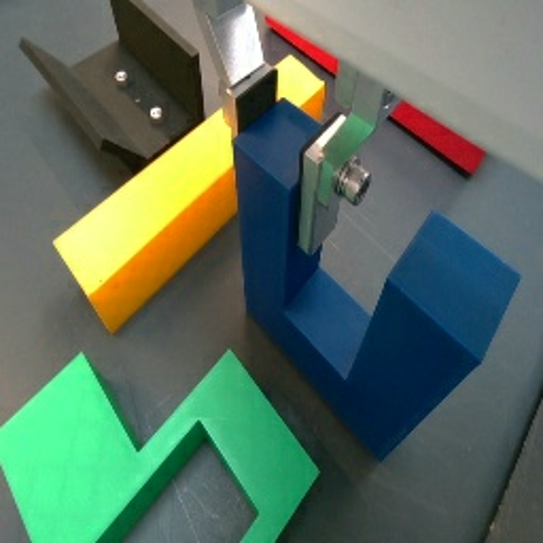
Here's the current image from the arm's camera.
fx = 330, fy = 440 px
I need the depth offset of pixel (348, 272) relative to pixel (397, 37), please.
[A] 93 millimetres
[B] 163 millimetres
-> [B]
Is pixel (208, 26) or pixel (198, 469) the nearer one?
[A] pixel (208, 26)
[B] pixel (198, 469)
-> [A]
Looking at this photo, is pixel (264, 115) or pixel (32, 351) farther from where the picture was taken?
[A] pixel (32, 351)
[B] pixel (264, 115)
-> [A]
Give the depth of pixel (474, 501) relative to the camera.
[A] 93 millimetres
[B] 172 millimetres
[C] 50 millimetres
[D] 27 millimetres
-> [B]
distance from pixel (198, 469) to pixel (264, 115)?
[A] 94 millimetres
[B] 65 millimetres
[C] 136 millimetres
[D] 45 millimetres
-> [C]
